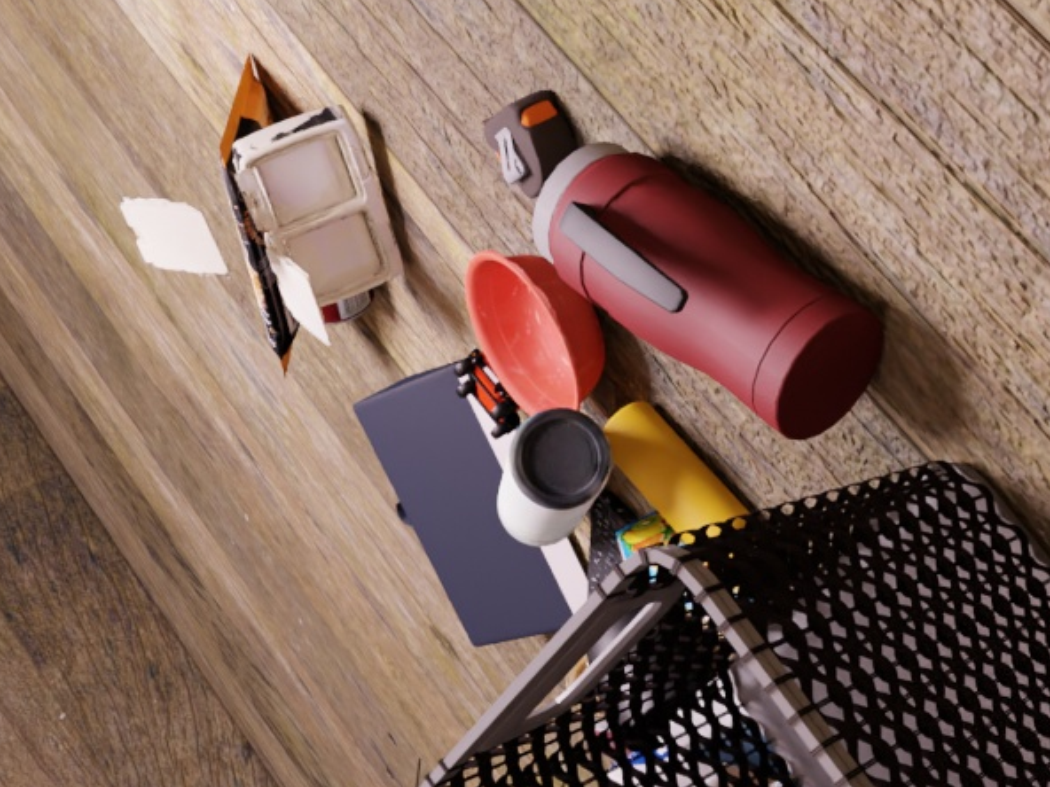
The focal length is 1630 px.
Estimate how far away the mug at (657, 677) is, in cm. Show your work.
Opposite edges: (707, 618), (603, 743)
Real size parallel to the image plane ≈ 12.1 cm
Size in the image = √((707 − 603)² + (743 − 618)²) = 163 px
Distance = focal length × real size / size in the image = 1630 × 12.1 / 163 = 121.0 cm
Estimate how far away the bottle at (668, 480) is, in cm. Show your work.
Opposite edges: (634, 401), (684, 534)
Real size parallel to the image plane ≈ 9.1 cm
Size in the image = √((684 − 634)² + (534 − 401)²) = 142 px
Distance = focal length × real size / size in the image = 1630 × 9.1 / 142 = 104.5 cm
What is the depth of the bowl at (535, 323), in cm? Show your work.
Opposite edges: (532, 254), (532, 415)
Real size parallel to the image plane ≈ 10.8 cm
Size in the image = 415 − 254 = 161 px
Distance = focal length × real size / size in the image = 1630 × 10.8 / 161 = 109.3 cm
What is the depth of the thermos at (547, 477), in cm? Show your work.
Opposite edges: (550, 409), (550, 545)
Real size parallel to the image plane ≈ 9.4 cm
Size in the image = 545 − 409 = 136 px
Distance = focal length × real size / size in the image = 1630 × 9.4 / 136 = 112.7 cm
